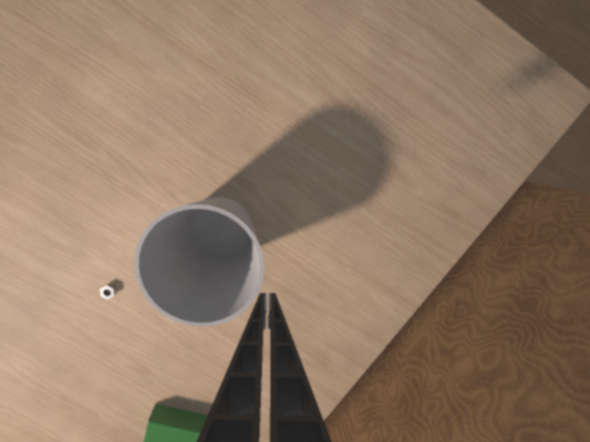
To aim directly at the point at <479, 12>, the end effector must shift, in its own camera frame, up.
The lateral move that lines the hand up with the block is 0.097m to the left.
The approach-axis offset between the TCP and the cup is 0.126m.
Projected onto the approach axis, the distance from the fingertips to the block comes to 0.129m.
